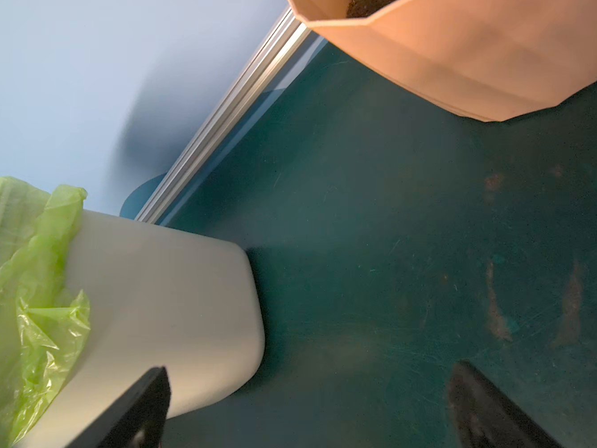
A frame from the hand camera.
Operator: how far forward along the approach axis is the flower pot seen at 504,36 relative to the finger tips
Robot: roughly 9.8 cm
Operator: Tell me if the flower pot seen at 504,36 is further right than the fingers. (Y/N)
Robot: Y
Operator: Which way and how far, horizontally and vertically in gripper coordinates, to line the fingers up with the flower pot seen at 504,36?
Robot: right by 9.9 cm, up by 9.2 cm
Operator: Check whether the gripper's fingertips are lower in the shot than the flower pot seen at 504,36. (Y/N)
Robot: Y
